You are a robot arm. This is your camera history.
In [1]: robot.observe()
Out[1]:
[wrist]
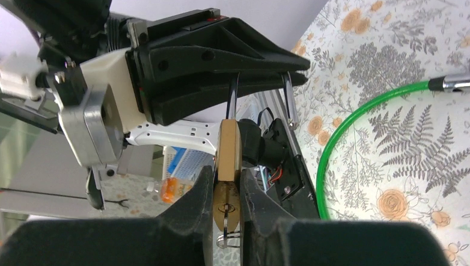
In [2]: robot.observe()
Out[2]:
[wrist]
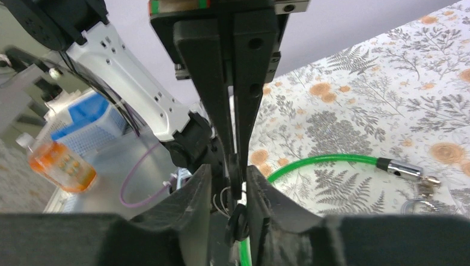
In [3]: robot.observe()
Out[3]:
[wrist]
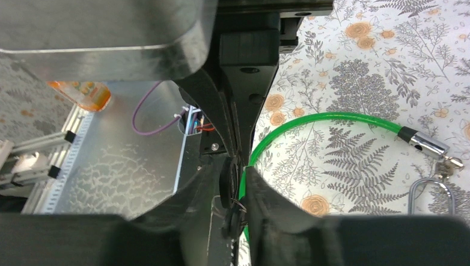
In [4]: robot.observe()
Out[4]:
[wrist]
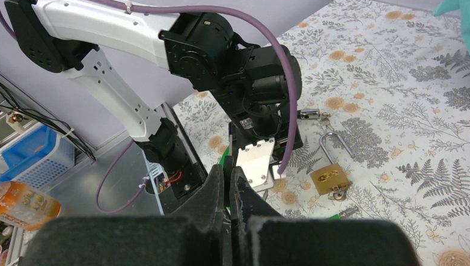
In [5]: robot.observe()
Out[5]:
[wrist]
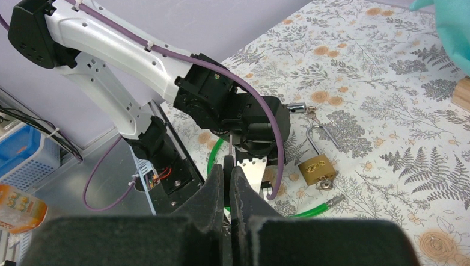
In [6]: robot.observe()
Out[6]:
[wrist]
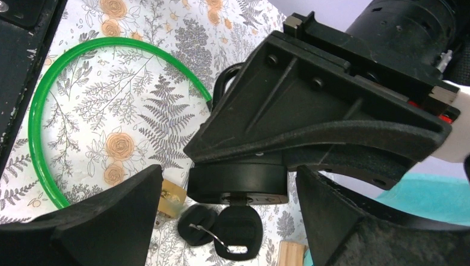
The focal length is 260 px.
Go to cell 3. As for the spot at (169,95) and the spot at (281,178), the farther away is the spot at (169,95).
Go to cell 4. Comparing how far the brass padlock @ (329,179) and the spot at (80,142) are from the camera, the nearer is the brass padlock @ (329,179).
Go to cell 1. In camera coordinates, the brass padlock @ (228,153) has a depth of 14cm.
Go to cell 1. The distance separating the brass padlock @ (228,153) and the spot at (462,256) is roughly 30cm.
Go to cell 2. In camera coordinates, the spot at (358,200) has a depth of 39cm.
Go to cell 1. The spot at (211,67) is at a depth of 19cm.
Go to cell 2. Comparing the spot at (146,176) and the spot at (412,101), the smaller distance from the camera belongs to the spot at (412,101).
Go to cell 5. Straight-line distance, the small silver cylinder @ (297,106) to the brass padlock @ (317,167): 17cm.
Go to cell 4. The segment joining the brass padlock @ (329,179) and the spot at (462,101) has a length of 29cm.
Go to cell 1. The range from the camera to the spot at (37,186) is 205cm.
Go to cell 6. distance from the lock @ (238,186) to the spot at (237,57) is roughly 47cm
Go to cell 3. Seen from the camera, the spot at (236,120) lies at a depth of 15cm.
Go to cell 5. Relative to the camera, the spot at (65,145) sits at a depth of 79cm.
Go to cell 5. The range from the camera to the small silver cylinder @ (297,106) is 61cm.
